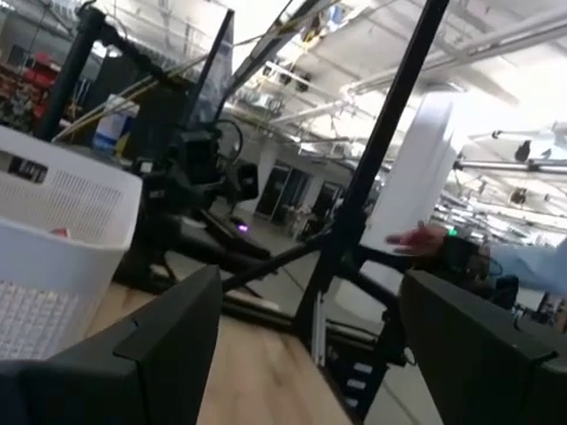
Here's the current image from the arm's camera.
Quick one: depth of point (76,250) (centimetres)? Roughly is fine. About 17 centimetres.
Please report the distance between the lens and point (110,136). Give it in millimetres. About 1224 millimetres.
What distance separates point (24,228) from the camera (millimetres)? About 166 millimetres.
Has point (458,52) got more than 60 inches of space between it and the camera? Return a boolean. True
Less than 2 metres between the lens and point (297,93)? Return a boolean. False
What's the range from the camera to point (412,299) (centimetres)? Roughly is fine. About 10 centimetres.
